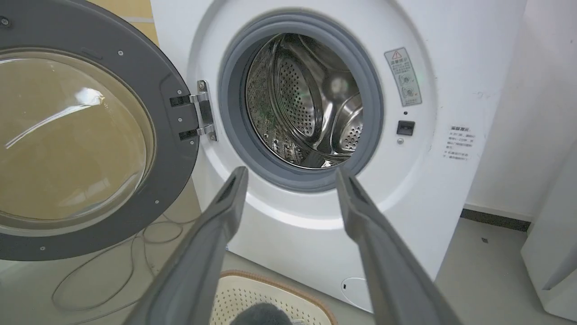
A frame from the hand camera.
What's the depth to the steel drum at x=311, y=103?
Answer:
Roughly 30.7 in.
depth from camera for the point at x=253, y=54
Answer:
Roughly 17.6 in.
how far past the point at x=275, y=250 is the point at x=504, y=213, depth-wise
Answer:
Roughly 5.8 in.
